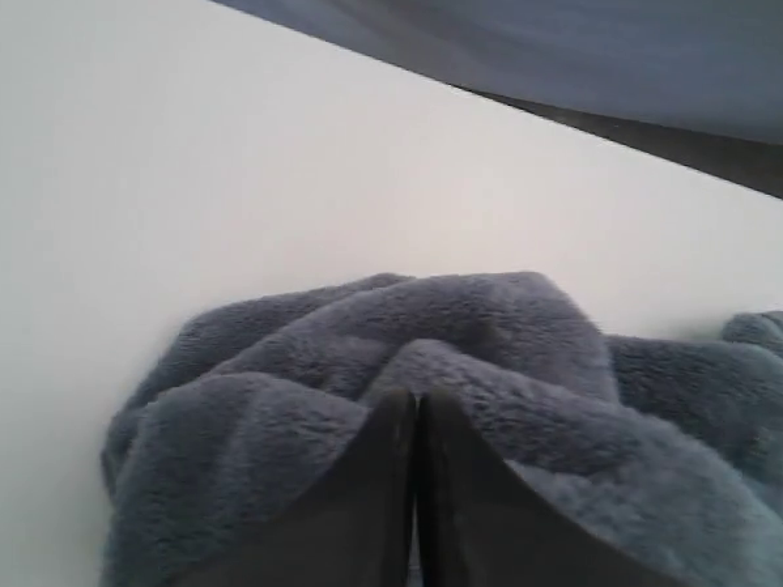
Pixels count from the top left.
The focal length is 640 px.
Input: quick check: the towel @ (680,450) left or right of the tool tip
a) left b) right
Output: b)
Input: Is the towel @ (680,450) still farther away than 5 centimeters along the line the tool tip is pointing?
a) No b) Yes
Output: a)
